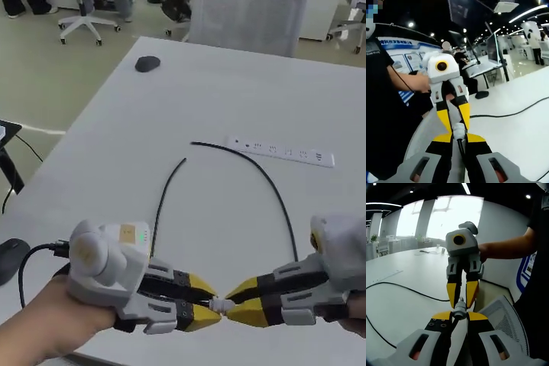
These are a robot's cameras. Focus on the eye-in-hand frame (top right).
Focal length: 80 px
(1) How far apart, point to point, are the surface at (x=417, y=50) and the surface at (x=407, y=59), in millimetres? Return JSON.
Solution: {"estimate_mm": 563}
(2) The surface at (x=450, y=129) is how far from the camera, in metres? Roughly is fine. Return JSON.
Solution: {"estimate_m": 0.13}
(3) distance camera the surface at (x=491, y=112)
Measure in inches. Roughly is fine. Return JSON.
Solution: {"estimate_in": 15}
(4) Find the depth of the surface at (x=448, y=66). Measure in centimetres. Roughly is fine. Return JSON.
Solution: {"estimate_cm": 18}
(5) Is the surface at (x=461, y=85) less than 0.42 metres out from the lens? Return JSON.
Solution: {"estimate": true}
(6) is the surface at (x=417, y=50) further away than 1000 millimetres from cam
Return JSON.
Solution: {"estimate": true}
